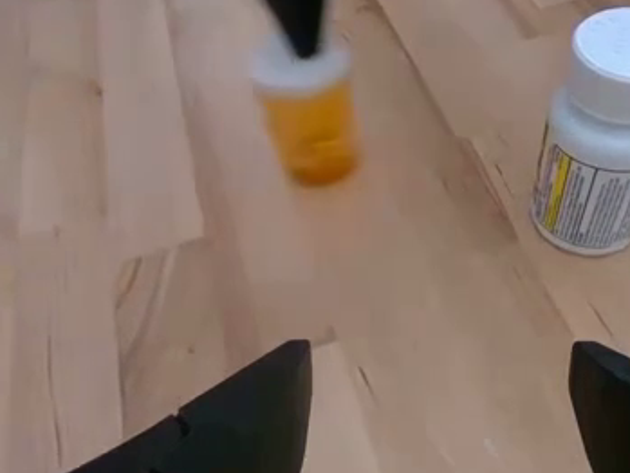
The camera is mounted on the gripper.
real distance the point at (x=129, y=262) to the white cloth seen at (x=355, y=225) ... white cloth not found
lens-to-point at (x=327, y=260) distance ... 273mm
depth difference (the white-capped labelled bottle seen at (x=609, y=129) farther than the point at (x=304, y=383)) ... 103mm
